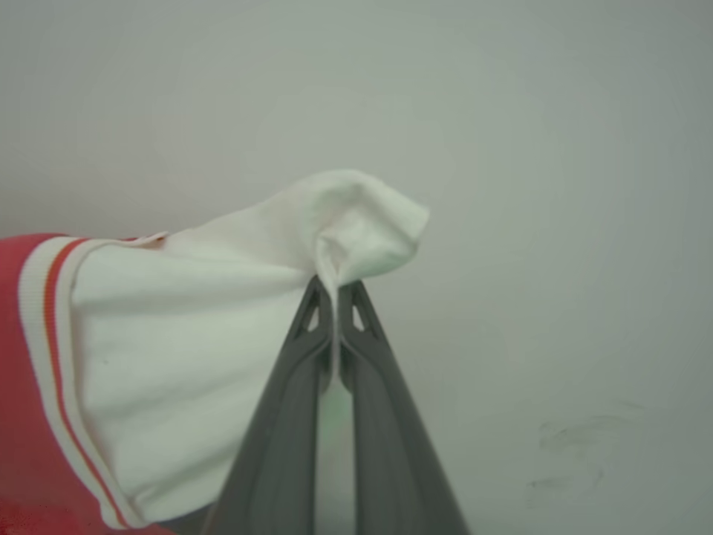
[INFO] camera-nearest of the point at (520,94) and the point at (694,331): point at (520,94)
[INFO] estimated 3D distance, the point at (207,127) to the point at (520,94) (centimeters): 21.6
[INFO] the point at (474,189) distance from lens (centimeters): 28.0
